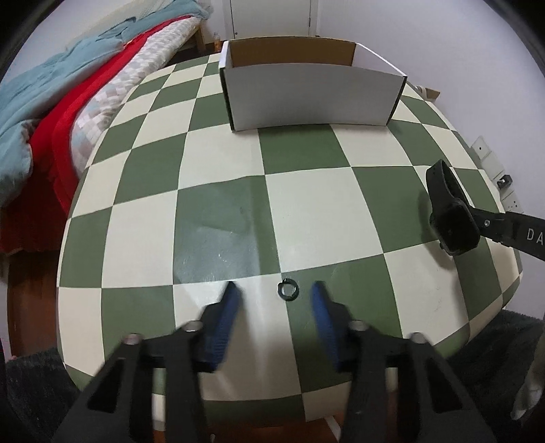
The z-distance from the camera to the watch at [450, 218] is 10.1 centimetres.
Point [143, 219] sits 14.9 centimetres from the camera.
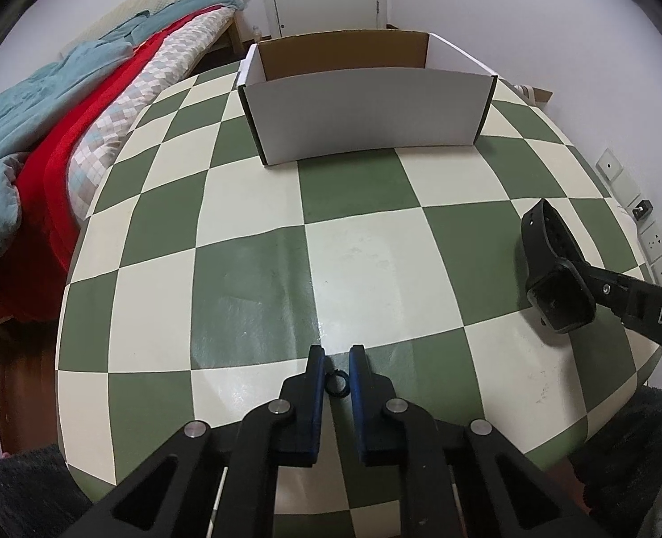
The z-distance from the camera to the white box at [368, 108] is 16.0 centimetres.
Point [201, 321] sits 14.2 centimetres from the camera.
